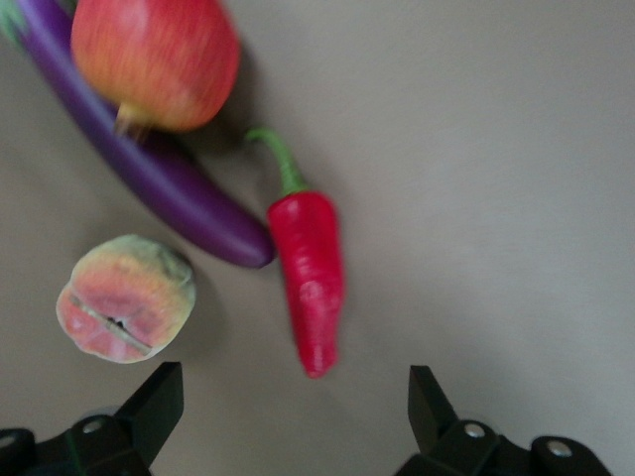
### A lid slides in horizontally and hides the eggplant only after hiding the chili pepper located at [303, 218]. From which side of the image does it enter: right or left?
right

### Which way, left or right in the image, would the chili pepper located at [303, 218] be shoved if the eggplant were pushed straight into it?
right

